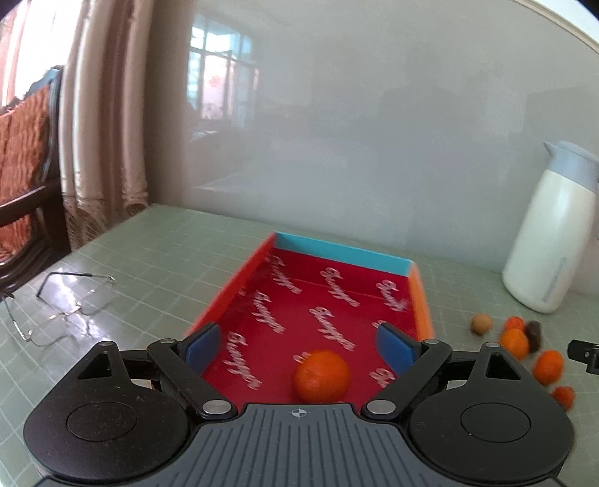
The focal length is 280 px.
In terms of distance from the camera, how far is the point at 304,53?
38.1 centimetres

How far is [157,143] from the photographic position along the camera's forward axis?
0.525m

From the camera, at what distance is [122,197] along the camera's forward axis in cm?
51.8

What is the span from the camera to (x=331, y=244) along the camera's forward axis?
31.6 cm

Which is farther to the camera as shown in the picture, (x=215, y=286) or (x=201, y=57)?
(x=201, y=57)

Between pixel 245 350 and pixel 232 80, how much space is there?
18.09 inches

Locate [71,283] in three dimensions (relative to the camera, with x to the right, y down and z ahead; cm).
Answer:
(-28.8, 3.2, 26.8)

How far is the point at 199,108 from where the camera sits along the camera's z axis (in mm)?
470

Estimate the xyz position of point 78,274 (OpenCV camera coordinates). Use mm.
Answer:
(-290, 21, 283)

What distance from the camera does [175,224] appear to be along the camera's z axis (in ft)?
1.478

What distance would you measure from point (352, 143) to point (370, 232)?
160 millimetres

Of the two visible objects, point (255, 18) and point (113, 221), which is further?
point (113, 221)

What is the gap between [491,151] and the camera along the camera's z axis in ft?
1.182

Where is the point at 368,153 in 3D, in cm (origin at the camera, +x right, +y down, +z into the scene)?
(11.5, -17.2, 43.0)

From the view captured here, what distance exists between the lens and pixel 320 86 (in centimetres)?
40.2

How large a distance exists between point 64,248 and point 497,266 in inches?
38.50

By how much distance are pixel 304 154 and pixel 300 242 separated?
21.2 centimetres

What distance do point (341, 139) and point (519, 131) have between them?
32.0 centimetres

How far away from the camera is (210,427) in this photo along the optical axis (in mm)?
52

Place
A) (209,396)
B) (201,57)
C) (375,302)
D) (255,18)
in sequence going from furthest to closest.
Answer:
(201,57) > (255,18) > (375,302) > (209,396)

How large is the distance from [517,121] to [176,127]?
2.132ft

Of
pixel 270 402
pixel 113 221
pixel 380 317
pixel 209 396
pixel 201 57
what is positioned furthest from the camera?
pixel 113 221

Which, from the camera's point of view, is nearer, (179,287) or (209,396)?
(209,396)
